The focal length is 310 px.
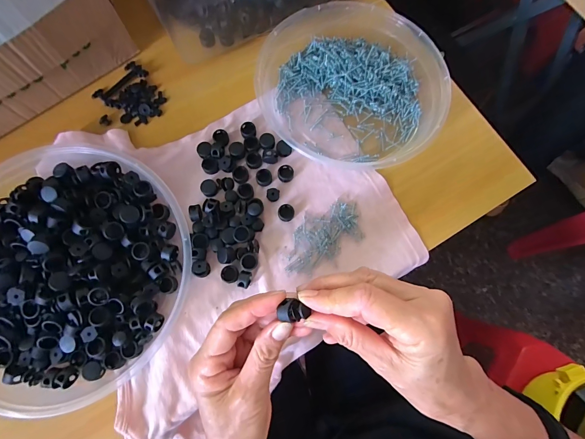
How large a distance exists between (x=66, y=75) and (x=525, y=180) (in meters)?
0.52

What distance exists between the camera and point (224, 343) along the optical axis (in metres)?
0.21

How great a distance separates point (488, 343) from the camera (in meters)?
0.60

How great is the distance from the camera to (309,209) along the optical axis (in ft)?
1.09

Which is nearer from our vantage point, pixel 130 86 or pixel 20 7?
pixel 20 7

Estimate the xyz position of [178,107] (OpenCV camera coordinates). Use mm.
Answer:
(-133, -130, 362)

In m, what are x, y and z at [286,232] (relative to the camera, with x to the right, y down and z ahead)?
(-0.007, 0.014, 0.323)

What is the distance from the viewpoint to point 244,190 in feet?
1.09

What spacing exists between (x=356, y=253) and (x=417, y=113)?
6.99 inches

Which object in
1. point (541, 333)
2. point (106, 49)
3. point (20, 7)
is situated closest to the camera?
point (20, 7)

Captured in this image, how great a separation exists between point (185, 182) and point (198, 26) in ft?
0.63

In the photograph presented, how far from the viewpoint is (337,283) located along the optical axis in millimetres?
211

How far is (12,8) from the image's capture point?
25.3cm

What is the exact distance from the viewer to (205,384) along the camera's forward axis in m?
0.21

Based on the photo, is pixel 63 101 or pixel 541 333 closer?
pixel 63 101

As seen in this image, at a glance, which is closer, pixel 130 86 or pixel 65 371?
pixel 65 371

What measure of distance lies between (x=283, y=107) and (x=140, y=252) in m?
0.22

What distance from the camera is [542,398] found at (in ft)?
1.54

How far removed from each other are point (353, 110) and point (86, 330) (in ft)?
1.14

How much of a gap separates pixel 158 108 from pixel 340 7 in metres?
0.24

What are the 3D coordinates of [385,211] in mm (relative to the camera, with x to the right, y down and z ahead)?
(100, -8, 334)

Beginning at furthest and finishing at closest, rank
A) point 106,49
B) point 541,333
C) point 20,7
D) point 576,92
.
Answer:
point 541,333
point 576,92
point 106,49
point 20,7

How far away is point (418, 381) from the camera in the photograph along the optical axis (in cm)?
19.0
